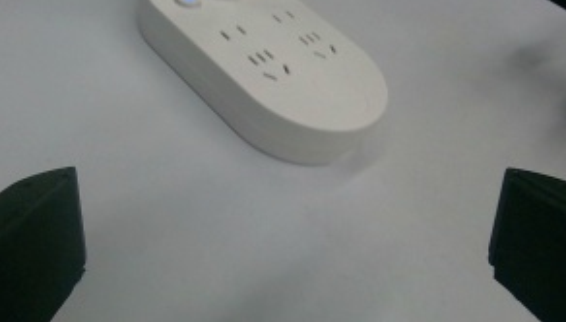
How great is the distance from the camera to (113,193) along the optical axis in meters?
0.187

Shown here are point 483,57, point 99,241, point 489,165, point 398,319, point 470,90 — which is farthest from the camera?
point 483,57

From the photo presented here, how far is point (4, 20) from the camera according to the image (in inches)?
9.14

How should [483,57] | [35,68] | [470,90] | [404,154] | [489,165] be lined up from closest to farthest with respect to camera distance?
[35,68] → [404,154] → [489,165] → [470,90] → [483,57]

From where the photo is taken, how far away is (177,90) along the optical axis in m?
0.240

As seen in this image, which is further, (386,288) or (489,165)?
(489,165)

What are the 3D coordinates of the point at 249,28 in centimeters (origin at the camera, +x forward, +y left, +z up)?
(24.9, 2.1, 7.9)

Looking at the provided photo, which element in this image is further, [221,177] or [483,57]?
[483,57]

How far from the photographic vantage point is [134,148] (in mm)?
205

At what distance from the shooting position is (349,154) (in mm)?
253

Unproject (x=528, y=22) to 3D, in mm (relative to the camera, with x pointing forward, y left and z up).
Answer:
(469, -262, 149)

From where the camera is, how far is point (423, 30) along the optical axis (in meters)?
0.386

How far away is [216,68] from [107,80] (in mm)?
63

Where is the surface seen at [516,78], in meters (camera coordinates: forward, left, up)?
(0.382, -0.203, 0.072)

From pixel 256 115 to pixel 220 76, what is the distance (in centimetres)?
3.0

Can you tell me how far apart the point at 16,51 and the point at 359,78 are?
0.640 feet

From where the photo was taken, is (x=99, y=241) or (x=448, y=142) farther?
(x=448, y=142)

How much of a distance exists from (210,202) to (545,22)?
1.520 ft

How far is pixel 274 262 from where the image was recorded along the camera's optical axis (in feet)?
0.633

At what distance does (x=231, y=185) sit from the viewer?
0.693 feet

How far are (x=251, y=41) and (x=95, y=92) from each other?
0.298 ft

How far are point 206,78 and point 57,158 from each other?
0.088 metres

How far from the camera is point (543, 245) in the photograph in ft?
0.263
